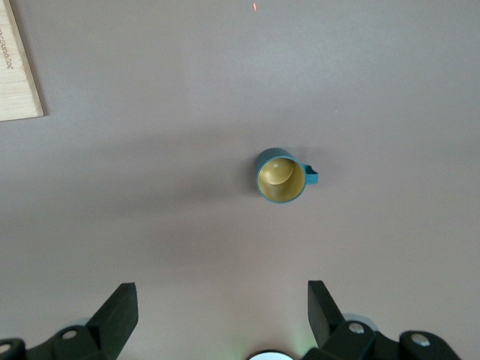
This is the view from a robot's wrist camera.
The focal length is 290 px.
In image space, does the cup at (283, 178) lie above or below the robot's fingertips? The cup at (283, 178) appears above the robot's fingertips in the shot.
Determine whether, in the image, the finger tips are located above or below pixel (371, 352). The finger tips appear above pixel (371, 352) in the image.
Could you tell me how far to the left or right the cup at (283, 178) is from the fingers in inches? 3.8 inches to the right, more or less.
